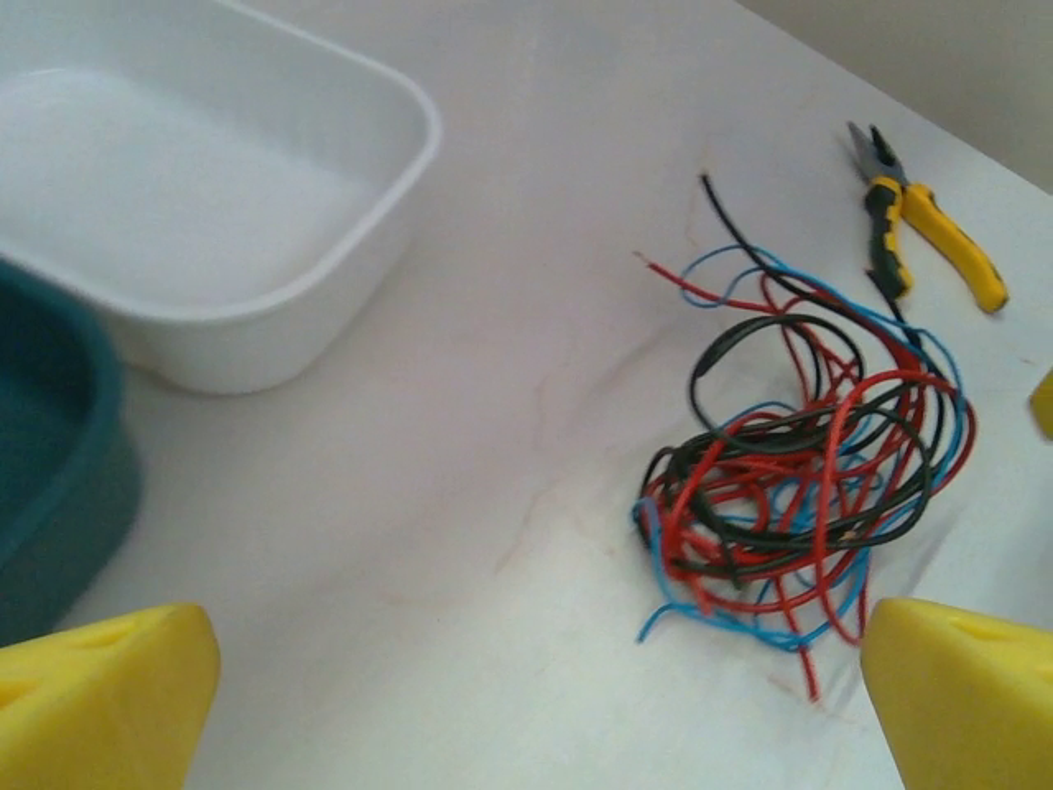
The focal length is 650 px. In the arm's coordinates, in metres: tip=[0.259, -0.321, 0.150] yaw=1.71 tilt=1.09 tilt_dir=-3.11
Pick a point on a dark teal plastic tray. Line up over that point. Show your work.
Dark teal plastic tray: at (83, 506)
Where the gripper would land: (456, 757)
Error right in the image ≈ -0.108 m
Error up in the image ≈ 0.051 m
Image right, in the arm's axes = (cos(yaw), sin(yaw)) = (cos(1.71), sin(1.71)) = (-0.139, 0.990)
Image up, in the arm's axes = (-sin(yaw), cos(yaw)) = (-0.990, -0.139)
Move = error right * image right + error up * image up = -0.108 * (-0.139, 0.990) + 0.051 * (-0.990, -0.139) = (-0.035, -0.114) m
Goal = tip + move = (0.259, -0.321) + (-0.035, -0.114) = (0.224, -0.435) m
Length of the move = sqrt((-0.035)^2 + (-0.114)^2) = 0.119 m
Lined up before the move (within 0.02 m)? 0.119 >= 0.02, so no
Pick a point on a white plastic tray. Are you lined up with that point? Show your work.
White plastic tray: at (209, 168)
Where the gripper would land: (456, 757)
Error right in the image ≈ -0.138 m
Error up in the image ≈ 0.249 m
Image right, in the arm's axes = (cos(yaw), sin(yaw)) = (cos(1.71), sin(1.71)) = (-0.139, 0.990)
Image up, in the arm's axes = (-sin(yaw), cos(yaw)) = (-0.990, -0.139)
Move = error right * image right + error up * image up = -0.138 * (-0.139, 0.990) + 0.249 * (-0.990, -0.139) = (-0.227, -0.171) m
Goal = tip + move = (0.259, -0.321) + (-0.227, -0.171) = (0.032, -0.492) m
Length of the move = sqrt((-0.227)^2 + (-0.171)^2) = 0.284 m
Lined up (within 0.02 m)? 0.284 >= 0.02, so no
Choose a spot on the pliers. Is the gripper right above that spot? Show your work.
Pliers: at (894, 198)
Where the gripper would land: (456, 757)
Error right in the image ≈ 0.240 m
Error up in the image ≈ 0.294 m
Image right, in the arm's axes = (cos(yaw), sin(yaw)) = (cos(1.71), sin(1.71)) = (-0.139, 0.990)
Image up, in the arm's axes = (-sin(yaw), cos(yaw)) = (-0.990, -0.139)
Move = error right * image right + error up * image up = 0.240 * (-0.139, 0.990) + 0.294 * (-0.990, -0.139) = (-0.324, 0.197) m
Goal = tip + move = (0.259, -0.321) + (-0.324, 0.197) = (-0.065, -0.124) m
Length of the move = sqrt((-0.324)^2 + 0.197^2) = 0.379 m
Lined up (within 0.02 m)? 0.379 >= 0.02, so no
